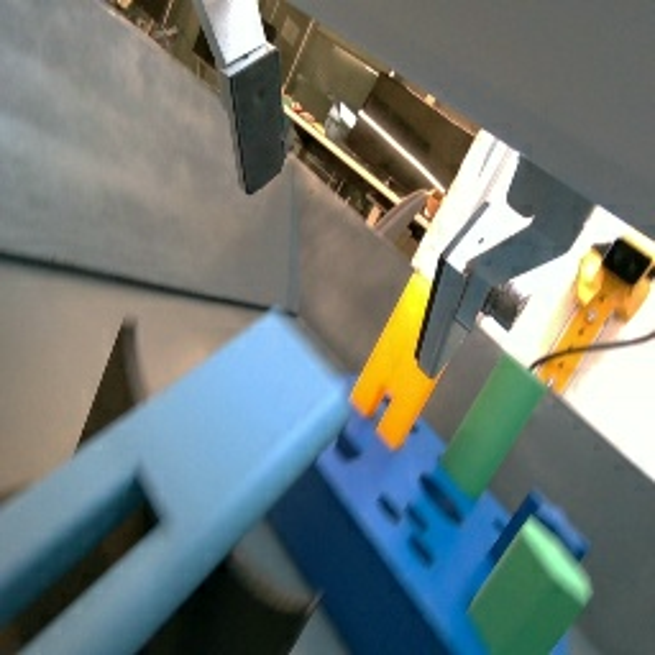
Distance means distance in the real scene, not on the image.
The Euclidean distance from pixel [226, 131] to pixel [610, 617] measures 62 cm.
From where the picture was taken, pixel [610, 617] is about 43 cm away.
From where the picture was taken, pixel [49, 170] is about 32 cm away.
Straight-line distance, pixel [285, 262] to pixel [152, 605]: 51 cm.
